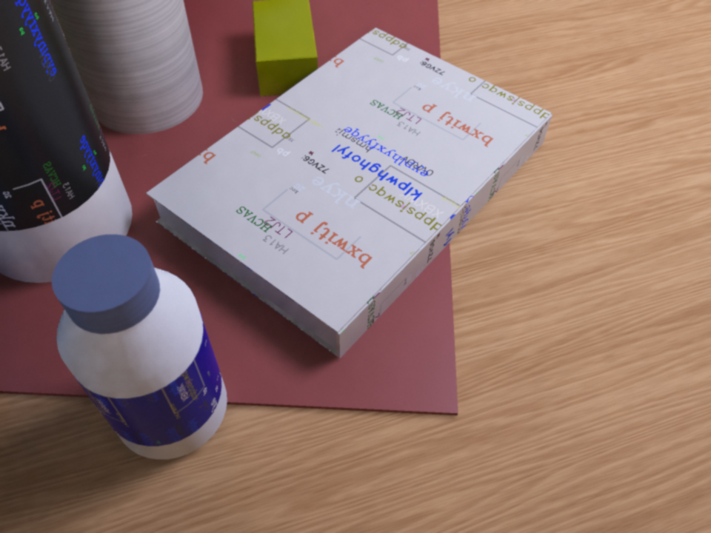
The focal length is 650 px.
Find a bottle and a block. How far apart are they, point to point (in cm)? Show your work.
Bottle: at (138, 347), depth ~ 21.0 cm
Block: at (283, 44), depth ~ 39.3 cm
Difference in the image plane ~ 16.3 cm
Depth difference = 39.3 - 21.0 = 18.3 cm
Total distance = sqrt(difference in the image plane**2 + depth difference**2) = sqrt(16.3**2 + 18.3**2) = 24.5 cm
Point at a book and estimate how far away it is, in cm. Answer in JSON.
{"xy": [350, 183], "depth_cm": 33.1}
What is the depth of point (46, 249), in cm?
30.2
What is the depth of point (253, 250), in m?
0.305
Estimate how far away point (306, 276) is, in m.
0.296
